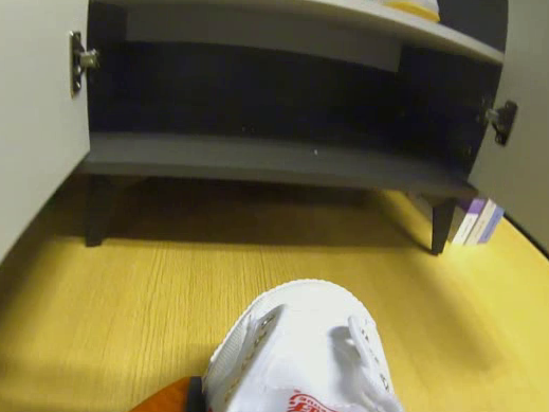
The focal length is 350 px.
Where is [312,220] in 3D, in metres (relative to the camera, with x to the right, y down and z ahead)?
(0.055, 0.024, 0.484)

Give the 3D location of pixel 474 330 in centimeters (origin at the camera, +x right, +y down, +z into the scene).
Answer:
(25.2, 16.2, 33.4)

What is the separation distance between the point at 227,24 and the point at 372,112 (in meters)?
0.319

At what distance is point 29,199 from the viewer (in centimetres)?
17.7

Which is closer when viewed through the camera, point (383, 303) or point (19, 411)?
point (19, 411)

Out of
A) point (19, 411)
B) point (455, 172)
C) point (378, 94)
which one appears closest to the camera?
point (19, 411)

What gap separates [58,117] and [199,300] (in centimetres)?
23.1

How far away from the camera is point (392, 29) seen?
346mm

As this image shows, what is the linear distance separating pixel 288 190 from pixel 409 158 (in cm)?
20.8

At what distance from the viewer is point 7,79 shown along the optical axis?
131mm

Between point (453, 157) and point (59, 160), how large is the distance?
47.7 cm

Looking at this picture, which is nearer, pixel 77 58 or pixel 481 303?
pixel 77 58

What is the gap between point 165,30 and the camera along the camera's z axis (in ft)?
1.546

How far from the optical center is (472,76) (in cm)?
38.1

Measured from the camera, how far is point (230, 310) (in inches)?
12.24

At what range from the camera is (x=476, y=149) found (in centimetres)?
38.8

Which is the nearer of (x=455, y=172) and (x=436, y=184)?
(x=436, y=184)

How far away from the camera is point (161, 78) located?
1.696 ft

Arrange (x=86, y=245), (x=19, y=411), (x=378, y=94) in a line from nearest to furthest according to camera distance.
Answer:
(x=19, y=411) < (x=86, y=245) < (x=378, y=94)

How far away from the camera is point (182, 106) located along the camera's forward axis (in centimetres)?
49.3

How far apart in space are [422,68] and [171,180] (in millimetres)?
478

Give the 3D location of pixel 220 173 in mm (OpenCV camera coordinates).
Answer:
(-51, -36, 319)

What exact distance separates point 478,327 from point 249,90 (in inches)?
21.11
